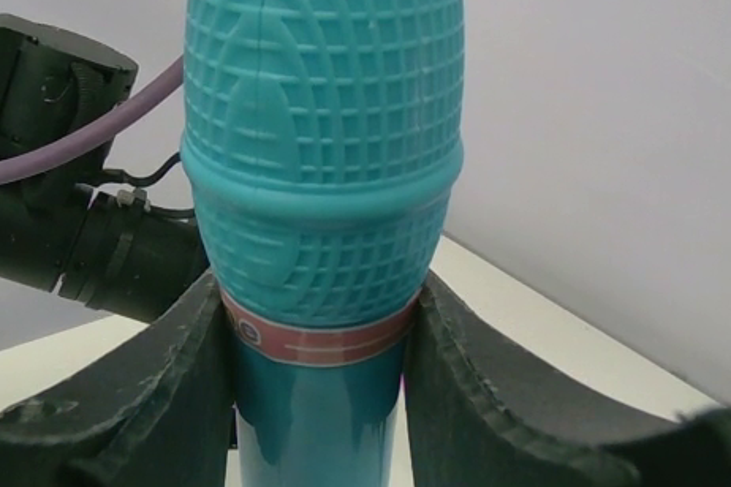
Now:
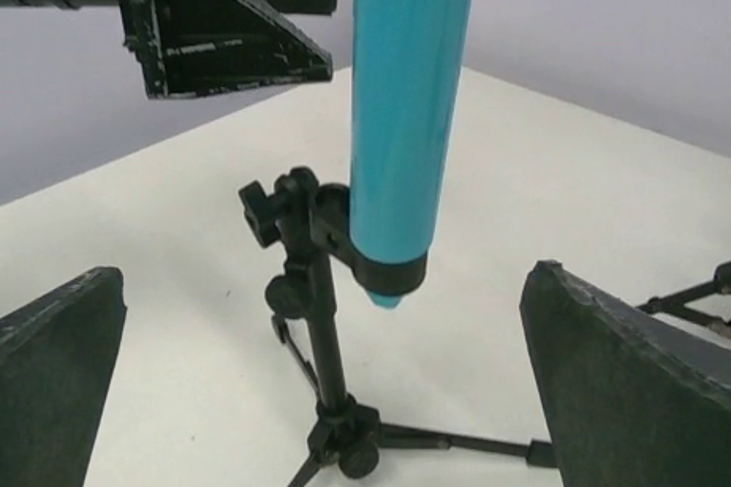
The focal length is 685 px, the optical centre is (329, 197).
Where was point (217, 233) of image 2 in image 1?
hidden
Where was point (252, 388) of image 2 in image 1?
out of view
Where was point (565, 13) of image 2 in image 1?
[585, 226]
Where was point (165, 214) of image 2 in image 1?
hidden
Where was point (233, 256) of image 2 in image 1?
hidden
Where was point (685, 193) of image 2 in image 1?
hidden
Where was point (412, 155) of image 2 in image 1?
out of view
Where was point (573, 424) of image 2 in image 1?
on the gripper
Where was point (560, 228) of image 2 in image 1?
out of view
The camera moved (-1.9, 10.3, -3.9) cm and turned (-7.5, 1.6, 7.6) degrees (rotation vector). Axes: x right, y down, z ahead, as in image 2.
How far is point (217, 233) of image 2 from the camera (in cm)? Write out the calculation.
Match in image 1: hidden, so can't triangulate
Estimated depth ≈ 60.6 cm
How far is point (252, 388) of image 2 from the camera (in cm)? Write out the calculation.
Match in image 1: out of view, so can't triangulate
Estimated depth ≈ 44.8 cm
